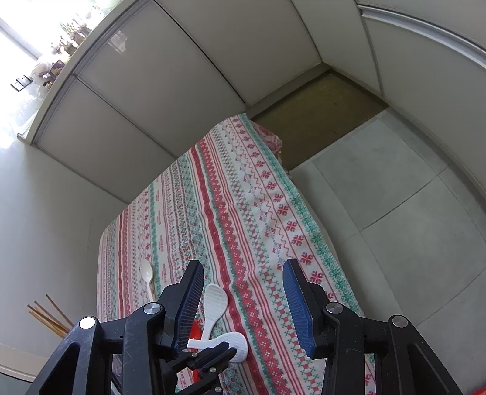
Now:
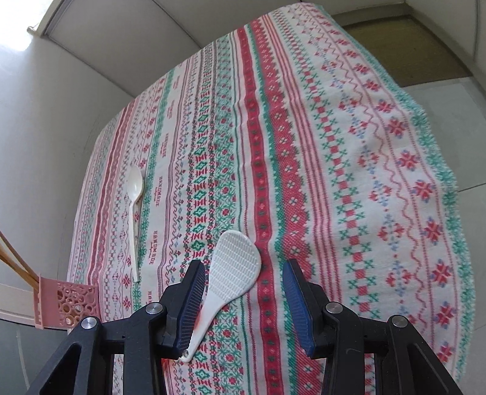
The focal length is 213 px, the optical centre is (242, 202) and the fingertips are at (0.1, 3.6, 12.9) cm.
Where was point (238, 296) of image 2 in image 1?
[220, 316]
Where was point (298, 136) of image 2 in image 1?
[235, 228]
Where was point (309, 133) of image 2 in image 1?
[240, 225]
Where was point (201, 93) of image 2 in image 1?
[177, 205]
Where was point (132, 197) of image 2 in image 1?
[147, 280]
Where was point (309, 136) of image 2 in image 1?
[240, 227]
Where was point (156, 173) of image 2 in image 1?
[160, 262]
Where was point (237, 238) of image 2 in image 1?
[214, 287]
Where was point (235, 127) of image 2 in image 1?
[202, 228]
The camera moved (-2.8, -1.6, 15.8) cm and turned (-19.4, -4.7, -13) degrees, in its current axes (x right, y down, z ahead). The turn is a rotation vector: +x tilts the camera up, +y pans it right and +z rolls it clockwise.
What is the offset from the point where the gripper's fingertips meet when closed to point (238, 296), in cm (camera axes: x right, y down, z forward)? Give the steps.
In image 1: (220, 316)
Lens distortion: too large to triangulate
Estimated depth ≈ 14.9 cm
Right of the camera ≈ -0.3 cm
Down from the camera ≈ 7.0 cm
From the fingertips = (right, down, depth) − fingertips = (-0.3, 7.0, 14.9) − (0.1, 3.6, 12.9) = (-0.4, 3.4, 2.0) cm
Between the fingers? no
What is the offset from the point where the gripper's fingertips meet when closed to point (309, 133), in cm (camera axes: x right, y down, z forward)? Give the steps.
In image 1: (240, 225)
Lens distortion: too large to triangulate
Estimated depth ≈ 16.4 cm
Right of the camera ≈ 5.6 cm
Down from the camera ≈ -5.8 cm
From the fingertips = (right, down, depth) − fingertips = (5.6, -5.8, 16.4) − (0.1, 3.6, 12.9) = (5.5, -9.4, 3.5) cm
Between the fingers? no
